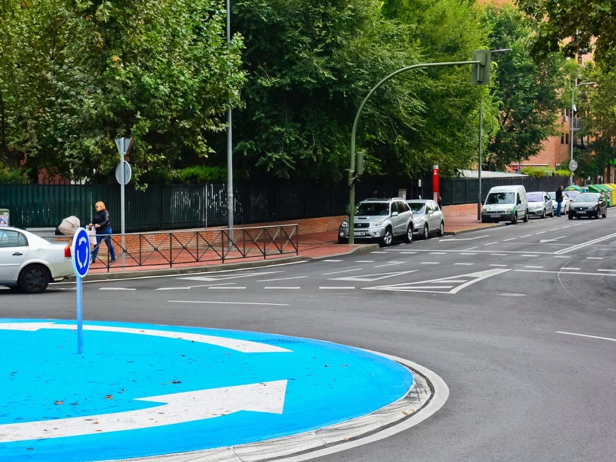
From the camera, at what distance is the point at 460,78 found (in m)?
43.0

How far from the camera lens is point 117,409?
7.76 meters

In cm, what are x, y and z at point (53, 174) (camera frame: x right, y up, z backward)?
(-971, 217, -3247)

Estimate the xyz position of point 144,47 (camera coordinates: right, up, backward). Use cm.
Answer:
(-505, 568, -2636)

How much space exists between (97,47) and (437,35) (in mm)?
22146

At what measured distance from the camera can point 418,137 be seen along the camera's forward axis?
1594 inches

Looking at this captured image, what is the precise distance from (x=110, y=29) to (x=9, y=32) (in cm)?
426

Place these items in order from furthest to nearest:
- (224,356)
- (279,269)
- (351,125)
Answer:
(351,125) > (279,269) > (224,356)

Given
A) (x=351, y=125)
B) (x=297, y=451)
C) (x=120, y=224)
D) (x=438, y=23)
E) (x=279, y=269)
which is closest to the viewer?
(x=297, y=451)

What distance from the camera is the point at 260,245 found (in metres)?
27.6

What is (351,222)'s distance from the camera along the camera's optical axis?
32.3m

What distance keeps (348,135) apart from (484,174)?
34.9 metres

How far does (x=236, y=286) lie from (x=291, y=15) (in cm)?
1491

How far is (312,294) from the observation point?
58.9 feet

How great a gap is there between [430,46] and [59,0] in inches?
861

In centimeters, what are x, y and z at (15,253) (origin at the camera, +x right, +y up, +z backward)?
(-601, -46, -1747)

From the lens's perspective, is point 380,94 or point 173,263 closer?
point 173,263

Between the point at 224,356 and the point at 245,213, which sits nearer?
the point at 224,356

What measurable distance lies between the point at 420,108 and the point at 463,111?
368 inches

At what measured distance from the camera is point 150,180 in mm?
29916

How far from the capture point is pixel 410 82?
36073mm

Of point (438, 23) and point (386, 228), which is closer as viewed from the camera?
point (386, 228)

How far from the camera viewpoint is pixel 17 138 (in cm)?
2939
